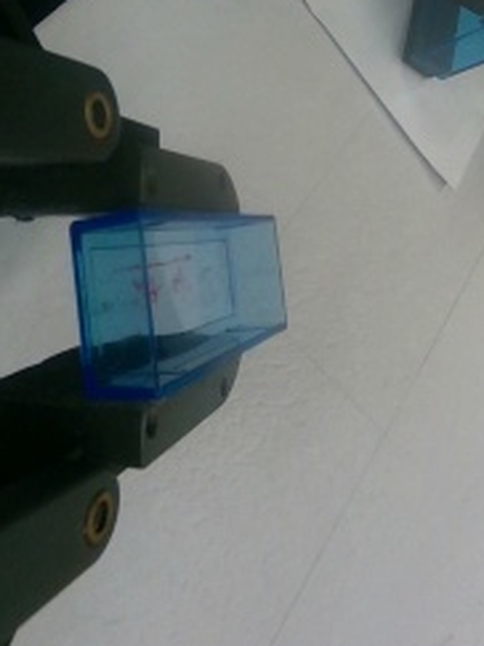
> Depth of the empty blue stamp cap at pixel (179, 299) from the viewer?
9.0 centimeters
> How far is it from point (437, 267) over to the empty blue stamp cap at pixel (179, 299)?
19.7 centimeters
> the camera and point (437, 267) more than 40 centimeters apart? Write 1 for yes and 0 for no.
0
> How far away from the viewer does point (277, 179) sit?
21.2 centimeters
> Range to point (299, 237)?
21.9 centimeters
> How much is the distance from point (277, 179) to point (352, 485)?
12.3 centimeters
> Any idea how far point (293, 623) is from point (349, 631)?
2.8 centimeters
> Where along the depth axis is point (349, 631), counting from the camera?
24.3 centimeters
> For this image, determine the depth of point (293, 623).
22.8 centimeters
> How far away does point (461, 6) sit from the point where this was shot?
21.7 centimeters
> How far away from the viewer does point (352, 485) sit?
24.0 centimeters
